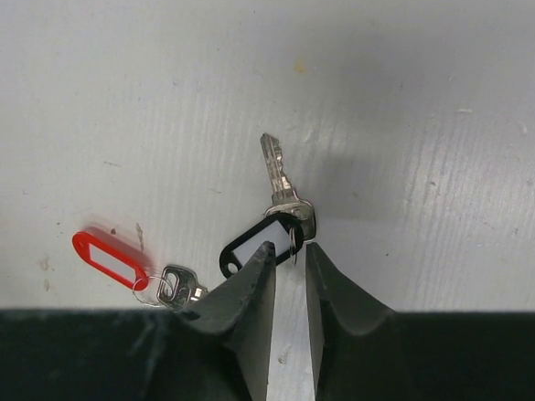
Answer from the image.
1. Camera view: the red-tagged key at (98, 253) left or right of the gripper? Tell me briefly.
Going by the photo, left.
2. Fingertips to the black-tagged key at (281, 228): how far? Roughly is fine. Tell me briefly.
The gap is 22 millimeters.
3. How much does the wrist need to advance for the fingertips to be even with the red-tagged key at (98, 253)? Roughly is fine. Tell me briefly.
Close to 21 millimeters.
